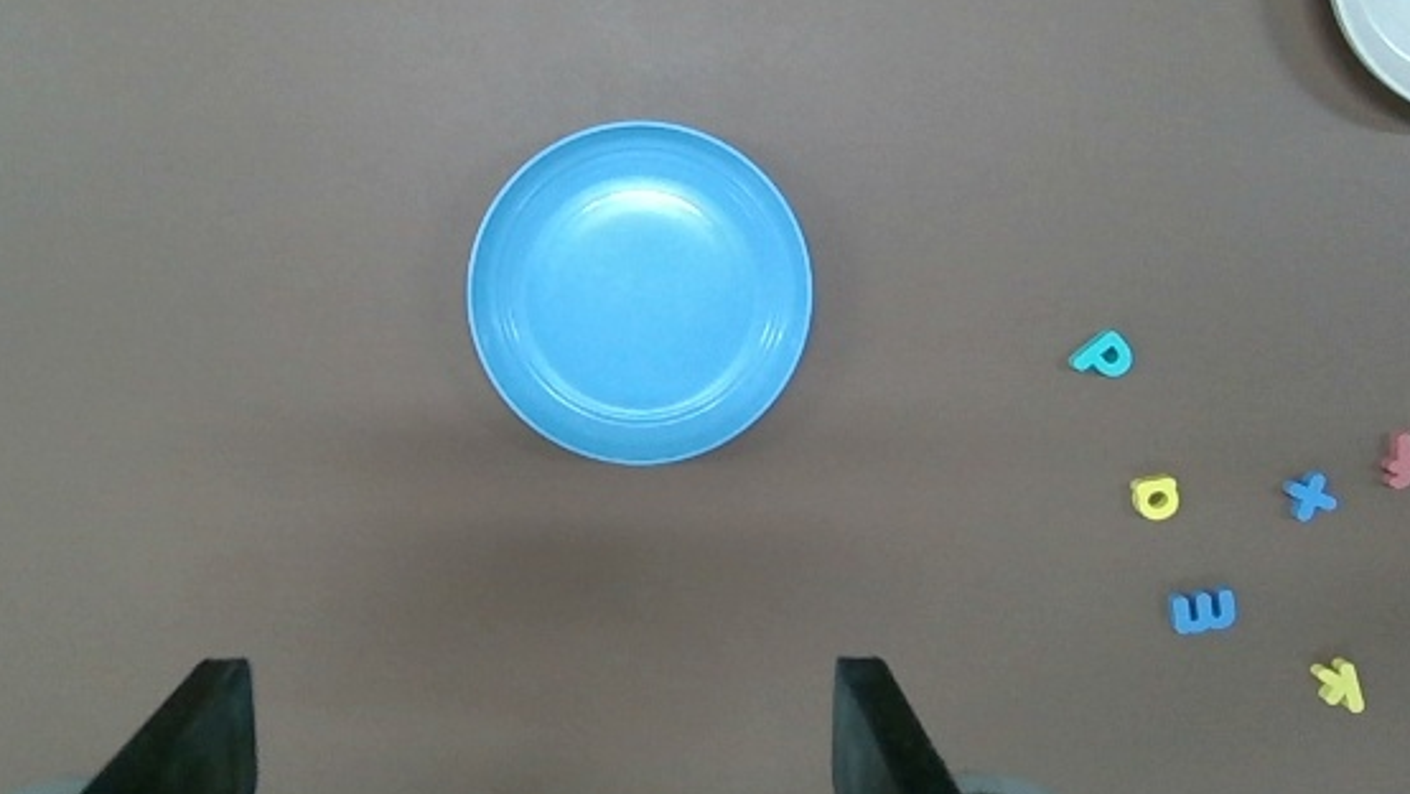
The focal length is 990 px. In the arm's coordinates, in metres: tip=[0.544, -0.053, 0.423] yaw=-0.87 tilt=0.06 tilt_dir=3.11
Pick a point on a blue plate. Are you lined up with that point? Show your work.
Blue plate: pixel (637, 291)
Spot straight below the gripper: (621, 318)
Offset right in the image: about 0.010 m
Offset up in the image: about 0.016 m
Image right, in the arm's axes = (cos(yaw), sin(yaw)) = (cos(-0.87), sin(-0.87)) = (0.645, -0.764)
Image up, in the arm's axes = (-sin(yaw), cos(yaw)) = (0.764, 0.645)
Move = offset right * image right + offset up * image up = 0.010 * (0.645, -0.764) + 0.016 * (0.764, 0.645) = (0.019, 0.003) m
New position = tip + move = (0.544, -0.053) + (0.019, 0.003) = (0.563, -0.050) m
Length of the move = sqrt(0.019^2 + 0.003^2) = 0.019 m
Lined up (within 0.02 m)? 0.019 < 0.02, so yes
